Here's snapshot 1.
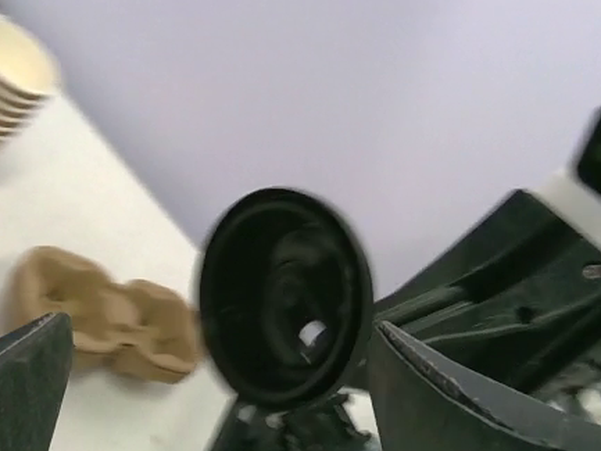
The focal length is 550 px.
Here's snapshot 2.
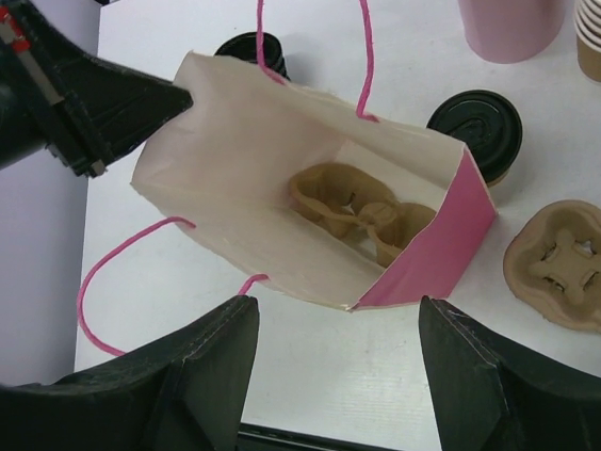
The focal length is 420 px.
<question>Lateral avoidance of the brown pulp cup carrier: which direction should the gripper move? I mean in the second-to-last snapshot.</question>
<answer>right</answer>
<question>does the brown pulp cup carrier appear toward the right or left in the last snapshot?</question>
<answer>right</answer>
